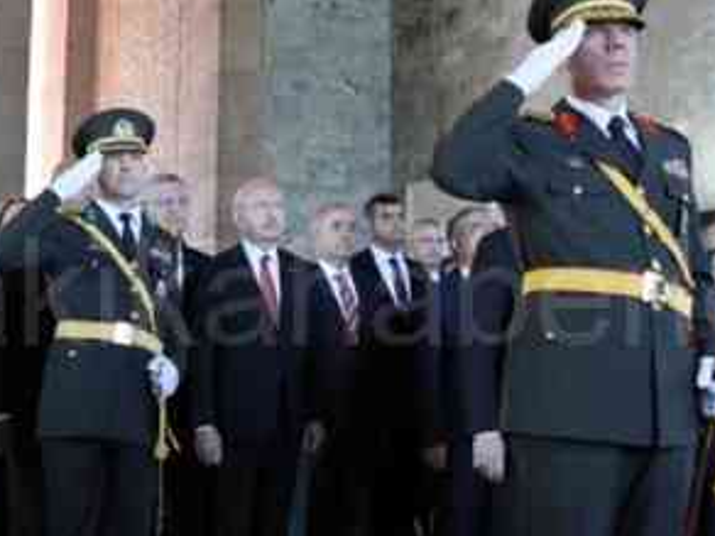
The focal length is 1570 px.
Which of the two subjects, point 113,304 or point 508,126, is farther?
point 113,304

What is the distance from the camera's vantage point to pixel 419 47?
50.1 ft

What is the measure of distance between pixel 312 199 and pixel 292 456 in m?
9.68

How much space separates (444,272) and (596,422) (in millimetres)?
3133

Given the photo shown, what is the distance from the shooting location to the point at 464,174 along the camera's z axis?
2.71 meters

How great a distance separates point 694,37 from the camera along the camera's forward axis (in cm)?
1249

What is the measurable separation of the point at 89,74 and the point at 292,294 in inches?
498

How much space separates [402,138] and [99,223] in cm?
1113

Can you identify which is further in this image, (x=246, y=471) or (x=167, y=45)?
(x=167, y=45)

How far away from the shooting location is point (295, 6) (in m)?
15.0

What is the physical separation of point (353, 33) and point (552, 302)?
42.0 feet

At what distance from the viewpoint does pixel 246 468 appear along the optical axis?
16.5ft

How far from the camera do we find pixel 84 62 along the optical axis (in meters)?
17.4

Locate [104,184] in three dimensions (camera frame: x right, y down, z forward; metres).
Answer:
(-0.71, -0.23, 4.42)

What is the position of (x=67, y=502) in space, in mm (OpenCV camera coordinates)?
(-761, 618, 4150)

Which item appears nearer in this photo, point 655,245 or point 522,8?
point 655,245

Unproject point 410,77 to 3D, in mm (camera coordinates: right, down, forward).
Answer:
(519, -1868, 15351)

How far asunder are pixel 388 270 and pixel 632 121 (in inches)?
132

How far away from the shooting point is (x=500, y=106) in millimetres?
2689

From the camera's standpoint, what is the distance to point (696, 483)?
2.97 meters

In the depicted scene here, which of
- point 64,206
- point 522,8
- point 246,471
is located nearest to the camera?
point 64,206

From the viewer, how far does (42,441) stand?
419 cm

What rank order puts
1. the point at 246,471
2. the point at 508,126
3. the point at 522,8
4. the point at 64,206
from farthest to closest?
the point at 522,8 → the point at 246,471 → the point at 64,206 → the point at 508,126
